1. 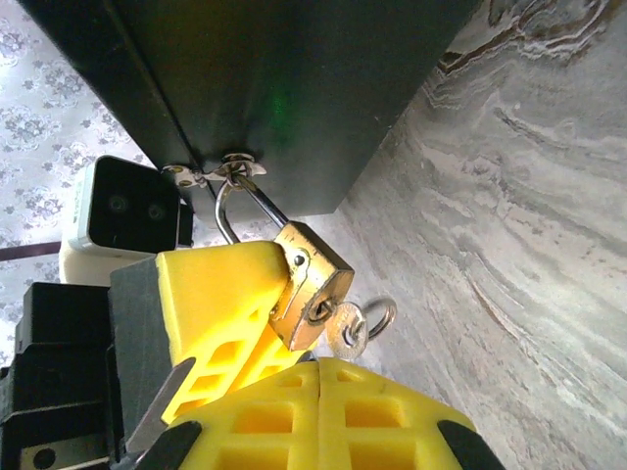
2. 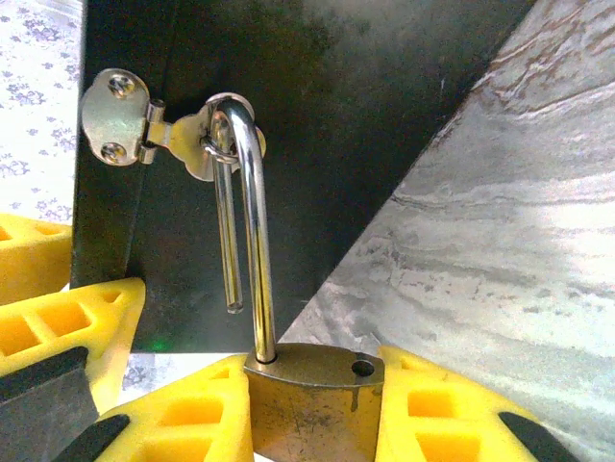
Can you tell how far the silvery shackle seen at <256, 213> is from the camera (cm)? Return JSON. {"answer_cm": 7.6}
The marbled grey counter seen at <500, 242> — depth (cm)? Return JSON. {"answer_cm": 8.3}
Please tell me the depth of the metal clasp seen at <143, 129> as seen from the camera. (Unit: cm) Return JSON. {"answer_cm": 8.2}
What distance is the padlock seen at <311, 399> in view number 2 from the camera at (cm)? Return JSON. {"answer_cm": 7.4}
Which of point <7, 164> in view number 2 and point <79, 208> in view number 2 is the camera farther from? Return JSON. {"answer": "point <7, 164> in view number 2"}
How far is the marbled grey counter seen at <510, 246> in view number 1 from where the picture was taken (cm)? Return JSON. {"answer_cm": 10.7}
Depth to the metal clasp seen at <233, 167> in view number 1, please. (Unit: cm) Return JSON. {"answer_cm": 14.5}
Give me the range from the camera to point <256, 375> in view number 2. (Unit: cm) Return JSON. {"answer_cm": 7.9}
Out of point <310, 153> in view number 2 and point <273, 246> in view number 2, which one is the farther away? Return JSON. {"answer": "point <273, 246> in view number 2"}
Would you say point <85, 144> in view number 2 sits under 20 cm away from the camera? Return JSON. {"answer": true}
